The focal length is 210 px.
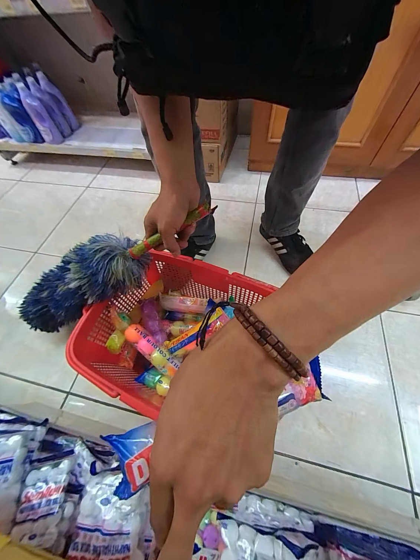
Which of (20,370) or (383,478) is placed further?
(20,370)

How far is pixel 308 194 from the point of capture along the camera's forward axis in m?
0.574

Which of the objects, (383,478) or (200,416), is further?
(383,478)

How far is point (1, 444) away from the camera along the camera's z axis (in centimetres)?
31.1

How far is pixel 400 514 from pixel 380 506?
32mm

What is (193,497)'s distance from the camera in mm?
128

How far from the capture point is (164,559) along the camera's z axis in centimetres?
13.0

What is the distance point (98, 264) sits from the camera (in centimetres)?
35.9

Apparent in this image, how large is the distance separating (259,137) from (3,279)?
116.2cm

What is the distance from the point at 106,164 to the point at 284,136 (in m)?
0.909

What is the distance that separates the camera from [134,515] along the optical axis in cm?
26.3

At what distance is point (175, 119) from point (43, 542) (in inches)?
22.83

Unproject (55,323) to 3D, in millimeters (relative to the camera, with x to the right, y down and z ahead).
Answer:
(-399, 114, 538)

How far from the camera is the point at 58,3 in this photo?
639mm

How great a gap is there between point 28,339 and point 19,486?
0.439 metres

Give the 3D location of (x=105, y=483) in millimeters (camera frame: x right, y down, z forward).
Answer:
(-146, 284, 290)

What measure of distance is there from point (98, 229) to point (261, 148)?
2.463ft

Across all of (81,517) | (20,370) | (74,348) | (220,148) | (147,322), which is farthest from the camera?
(220,148)

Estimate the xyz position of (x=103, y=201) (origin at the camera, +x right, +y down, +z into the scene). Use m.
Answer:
(-0.476, -0.349, 0.929)

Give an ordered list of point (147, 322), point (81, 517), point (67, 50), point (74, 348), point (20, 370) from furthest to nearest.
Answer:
point (67, 50) → point (20, 370) → point (147, 322) → point (74, 348) → point (81, 517)

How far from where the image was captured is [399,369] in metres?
0.521

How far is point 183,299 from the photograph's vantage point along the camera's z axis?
0.545 m

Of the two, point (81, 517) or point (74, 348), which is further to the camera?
point (74, 348)
